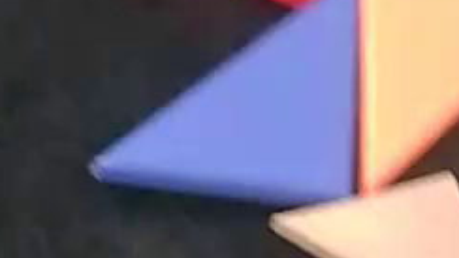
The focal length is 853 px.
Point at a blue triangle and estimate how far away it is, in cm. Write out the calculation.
Pixel: (256, 123)
Edge pixels: (220, 66), (318, 201)
Span in the image = √((318 - 220)² + (201 - 66)²) = 167 px
True span ≈ 3.2 cm
Depth = focal length × true span / span in the image = 853 × 3.2 / 167 = 16.3 cm
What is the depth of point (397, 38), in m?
0.16
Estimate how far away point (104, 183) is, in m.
0.16
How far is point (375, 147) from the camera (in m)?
0.16
